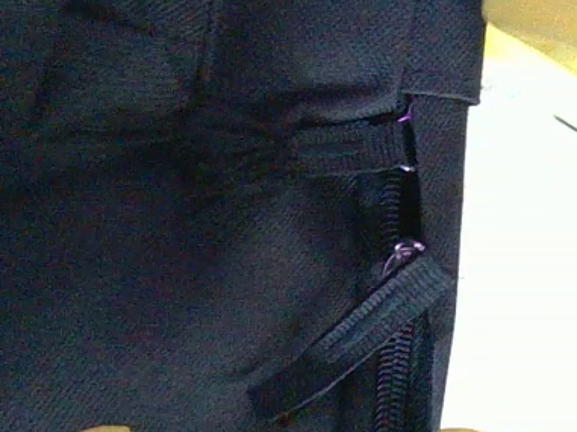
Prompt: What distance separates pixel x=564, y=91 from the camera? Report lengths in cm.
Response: The depth is 13.8 cm.

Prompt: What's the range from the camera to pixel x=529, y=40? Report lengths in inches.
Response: I'd estimate 4.4 in.

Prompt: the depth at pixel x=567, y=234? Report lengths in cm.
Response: It's 26.4 cm away.

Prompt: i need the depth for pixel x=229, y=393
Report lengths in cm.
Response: It's 15.1 cm away.

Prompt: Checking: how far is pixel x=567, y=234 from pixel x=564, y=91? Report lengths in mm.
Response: I get 144 mm.

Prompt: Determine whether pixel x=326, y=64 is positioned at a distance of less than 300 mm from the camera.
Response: yes

